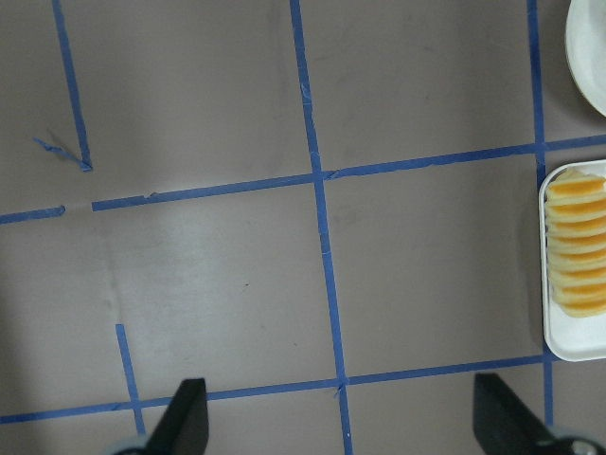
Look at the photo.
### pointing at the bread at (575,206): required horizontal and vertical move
Jog 25.4 centimeters to the right and 4.8 centimeters up.

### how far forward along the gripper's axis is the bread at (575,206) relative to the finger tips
The bread at (575,206) is 28.2 centimeters ahead.

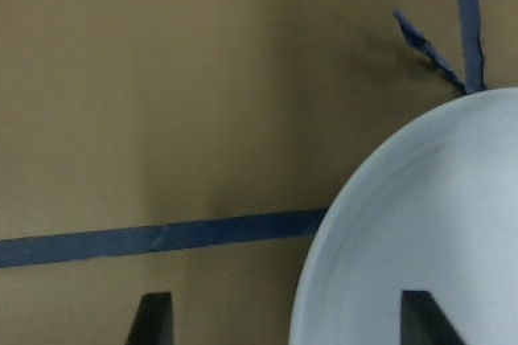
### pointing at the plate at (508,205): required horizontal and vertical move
Jog 10.1 centimeters to the right and 0.3 centimeters up.

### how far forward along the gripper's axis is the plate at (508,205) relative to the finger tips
The plate at (508,205) is 10.0 centimeters ahead.

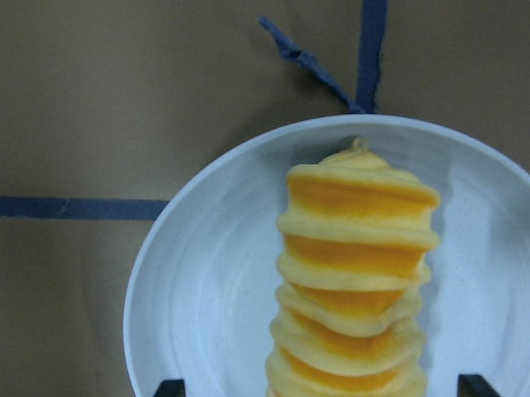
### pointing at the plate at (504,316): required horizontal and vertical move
Jog 9.6 centimeters to the right and 0.6 centimeters up.

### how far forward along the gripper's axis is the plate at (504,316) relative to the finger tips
The plate at (504,316) is 6.1 centimeters ahead.

